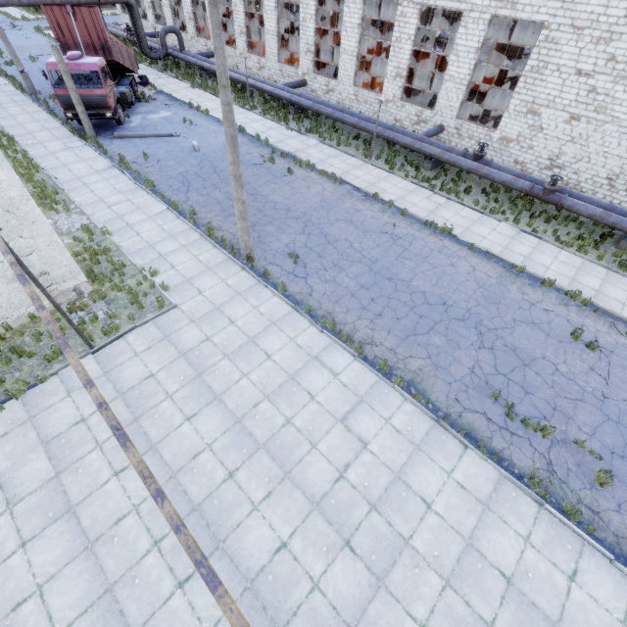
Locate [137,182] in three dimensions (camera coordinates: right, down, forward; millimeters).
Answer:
(-9431, -7014, 16812)

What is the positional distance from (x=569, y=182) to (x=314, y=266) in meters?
17.2

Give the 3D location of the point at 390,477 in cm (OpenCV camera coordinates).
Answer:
(199, 424, 809)

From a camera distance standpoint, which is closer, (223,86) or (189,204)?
(223,86)

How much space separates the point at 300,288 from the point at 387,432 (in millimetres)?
6200

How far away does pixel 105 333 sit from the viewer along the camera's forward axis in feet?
34.1

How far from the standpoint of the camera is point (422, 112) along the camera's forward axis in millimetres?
22391

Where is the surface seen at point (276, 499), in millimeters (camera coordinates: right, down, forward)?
(-896, 4529, 7648)

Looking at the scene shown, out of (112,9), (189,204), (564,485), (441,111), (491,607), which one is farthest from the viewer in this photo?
(112,9)

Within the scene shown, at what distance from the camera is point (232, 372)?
9.84 meters

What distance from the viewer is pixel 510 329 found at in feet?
38.0

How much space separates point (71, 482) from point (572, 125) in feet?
87.7

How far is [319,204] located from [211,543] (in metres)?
14.8

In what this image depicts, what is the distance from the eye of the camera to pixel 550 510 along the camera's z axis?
7.71 meters

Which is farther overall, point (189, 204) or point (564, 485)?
point (189, 204)

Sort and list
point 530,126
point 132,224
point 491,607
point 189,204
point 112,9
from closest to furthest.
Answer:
point 491,607 < point 132,224 < point 189,204 < point 530,126 < point 112,9

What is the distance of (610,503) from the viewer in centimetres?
796

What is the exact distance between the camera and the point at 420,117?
74.3ft

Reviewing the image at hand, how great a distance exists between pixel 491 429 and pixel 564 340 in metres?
5.17

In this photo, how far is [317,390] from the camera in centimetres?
959

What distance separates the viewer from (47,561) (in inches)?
262

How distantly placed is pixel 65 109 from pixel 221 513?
82.7 ft

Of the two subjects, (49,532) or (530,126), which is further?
(530,126)
